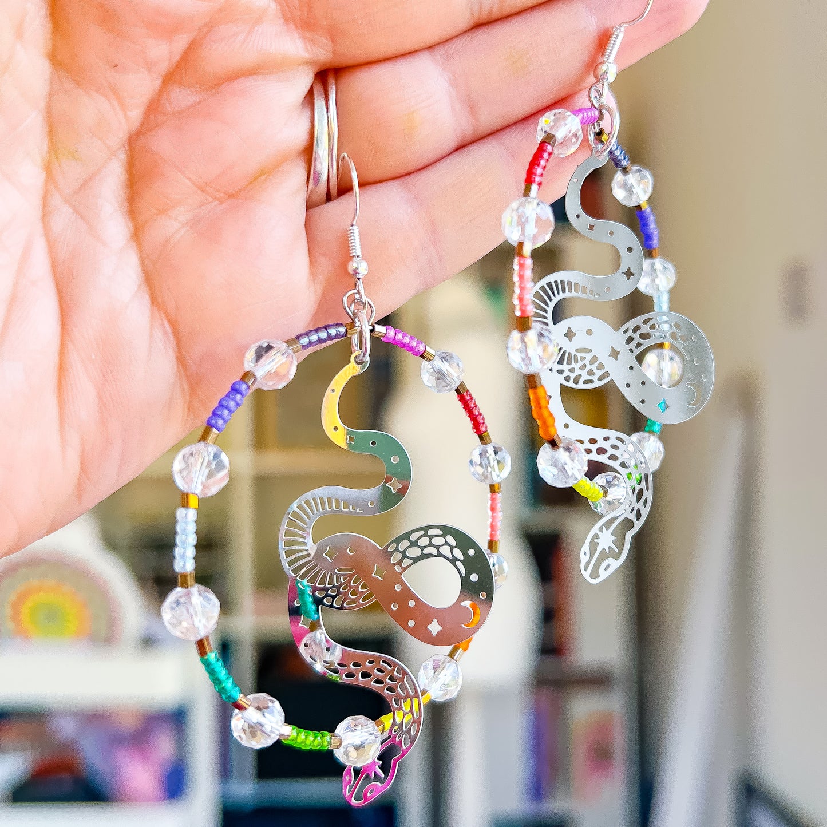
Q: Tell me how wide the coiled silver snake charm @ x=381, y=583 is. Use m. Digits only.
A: 0.029
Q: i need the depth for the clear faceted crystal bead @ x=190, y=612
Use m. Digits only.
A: 0.170
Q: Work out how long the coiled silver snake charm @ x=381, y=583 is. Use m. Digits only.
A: 0.060
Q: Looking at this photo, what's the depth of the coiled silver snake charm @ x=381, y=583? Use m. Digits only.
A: 0.178
